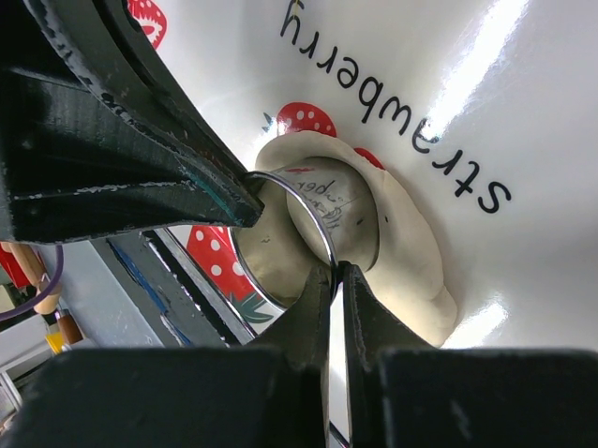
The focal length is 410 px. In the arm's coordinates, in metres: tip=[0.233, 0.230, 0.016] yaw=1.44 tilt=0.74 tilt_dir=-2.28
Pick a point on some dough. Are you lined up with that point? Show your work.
Dough: pixel (406, 272)
Where the gripper would land if lowered straight down: (377, 245)
Error right in the picture ≈ 0.020 m
Error up in the picture ≈ 0.002 m
Picture right, in the arm's axes = (cos(yaw), sin(yaw)) = (cos(1.44), sin(1.44)) = (0.130, 0.991)
Picture up, in the arm's axes = (-sin(yaw), cos(yaw)) = (-0.991, 0.130)
Move = error right * picture right + error up * picture up = 0.020 * (0.130, 0.991) + 0.002 * (-0.991, 0.130) = (0.001, 0.020) m
New position = tip + move = (0.233, 0.230) + (0.001, 0.020) = (0.234, 0.250) m
Length of the move = sqrt(0.001^2 + 0.020^2) = 0.02002 m
Lined up (within 0.02 m)? 0.02002 >= 0.02, so no
